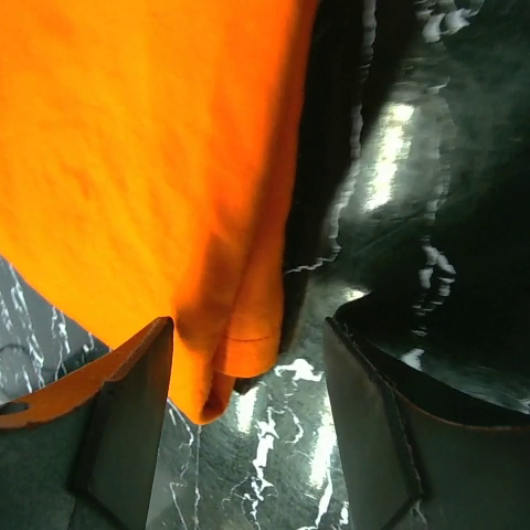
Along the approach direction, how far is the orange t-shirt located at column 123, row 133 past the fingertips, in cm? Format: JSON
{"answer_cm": 4.1}
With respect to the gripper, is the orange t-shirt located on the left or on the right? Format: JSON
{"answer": "left"}
